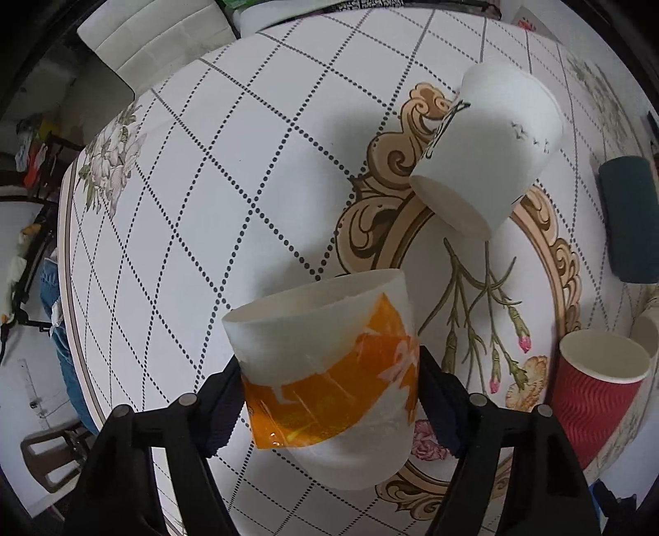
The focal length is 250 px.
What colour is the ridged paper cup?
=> The ridged paper cup is red.
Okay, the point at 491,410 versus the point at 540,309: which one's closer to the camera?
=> point at 491,410
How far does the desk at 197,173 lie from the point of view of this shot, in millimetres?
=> 198
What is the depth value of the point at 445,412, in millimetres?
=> 74
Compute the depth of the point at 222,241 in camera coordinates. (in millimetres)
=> 193
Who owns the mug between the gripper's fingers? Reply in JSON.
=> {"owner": null, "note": "can't tell from the photo"}
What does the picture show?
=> A black gripper is around a white mug with an orange design, on a table with a patterned cover, with another white mug, a ridged cup and a dark cylindrical object nearby.
